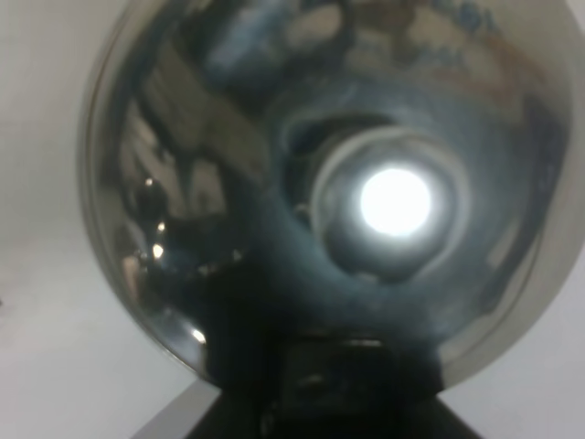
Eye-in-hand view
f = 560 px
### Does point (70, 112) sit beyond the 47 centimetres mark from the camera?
No.

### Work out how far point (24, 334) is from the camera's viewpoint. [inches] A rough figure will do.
11 inches.

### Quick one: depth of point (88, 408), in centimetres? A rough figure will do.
36 centimetres.

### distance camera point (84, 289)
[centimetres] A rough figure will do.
27 centimetres.

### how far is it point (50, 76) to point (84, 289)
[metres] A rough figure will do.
0.12 metres.

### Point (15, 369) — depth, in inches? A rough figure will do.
11 inches.

